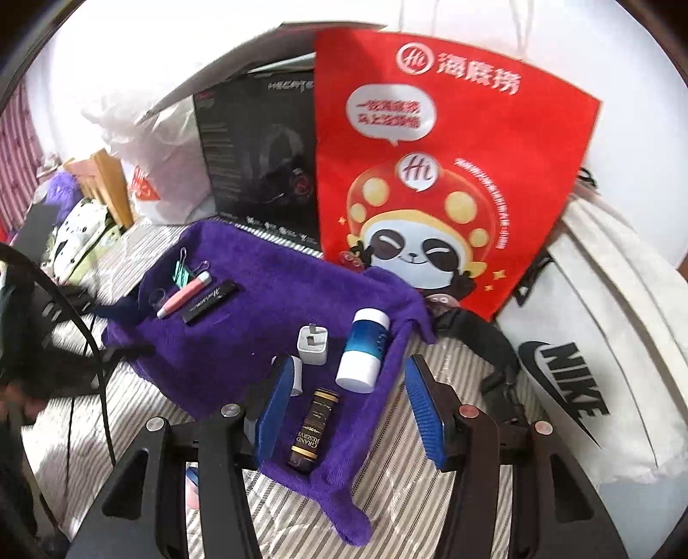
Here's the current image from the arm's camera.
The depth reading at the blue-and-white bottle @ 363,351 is 226 millimeters.
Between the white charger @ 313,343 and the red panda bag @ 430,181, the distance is 176 millimeters.
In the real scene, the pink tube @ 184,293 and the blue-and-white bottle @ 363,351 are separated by 234 millimeters, point to point.
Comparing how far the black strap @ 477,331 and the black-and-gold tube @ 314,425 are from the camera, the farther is the black strap.
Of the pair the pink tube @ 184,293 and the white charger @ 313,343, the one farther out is the pink tube.
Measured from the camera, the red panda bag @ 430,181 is 202 millimeters away.
